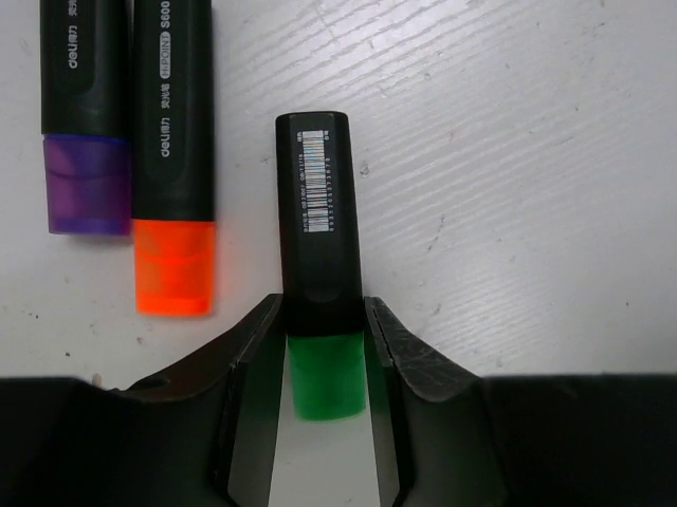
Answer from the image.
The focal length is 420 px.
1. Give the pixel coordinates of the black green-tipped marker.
<315, 201>
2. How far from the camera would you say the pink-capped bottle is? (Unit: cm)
Pink-capped bottle not visible
